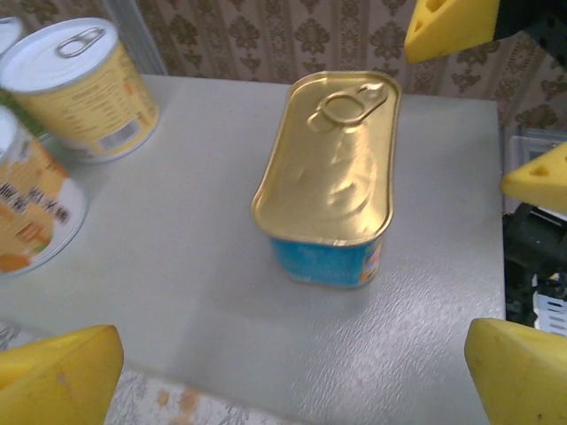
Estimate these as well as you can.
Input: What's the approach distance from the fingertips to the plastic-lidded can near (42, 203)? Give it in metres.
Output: Estimated 0.101 m.
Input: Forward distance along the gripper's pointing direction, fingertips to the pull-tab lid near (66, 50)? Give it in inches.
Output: The pull-tab lid near (66, 50) is 6.6 in ahead.
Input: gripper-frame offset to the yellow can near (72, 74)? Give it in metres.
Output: Shift 0.125 m left, 0.058 m up and 0.141 m forward.
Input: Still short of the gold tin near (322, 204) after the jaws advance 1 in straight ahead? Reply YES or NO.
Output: YES
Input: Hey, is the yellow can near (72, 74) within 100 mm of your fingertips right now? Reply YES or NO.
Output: NO
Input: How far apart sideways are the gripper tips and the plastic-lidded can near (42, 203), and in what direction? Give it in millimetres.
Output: Best guess: 136 mm left.
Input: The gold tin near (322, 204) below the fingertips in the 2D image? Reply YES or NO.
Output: NO.
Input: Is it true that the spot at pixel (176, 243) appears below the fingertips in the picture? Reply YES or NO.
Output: NO.
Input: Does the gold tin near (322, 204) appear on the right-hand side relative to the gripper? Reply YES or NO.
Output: YES
